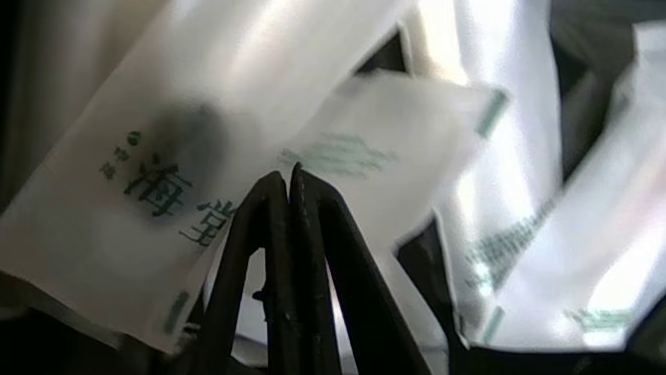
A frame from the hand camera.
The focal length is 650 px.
From the viewpoint, the point at (659, 83) is farther than the long translucent packet at pixel (234, 89) by approximately 26 millimetres.
The photo places the point at (67, 211) at a depth of 128 millimetres.
Measured from the camera, the point at (626, 260) is 173 millimetres away.
Looking through the camera, the point at (159, 350) is about 159 millimetres away.
By my estimate, the point at (106, 237) is 132 millimetres from the camera.
Of the two, the point at (313, 230) and the point at (547, 124), the one nearest the camera is the point at (313, 230).
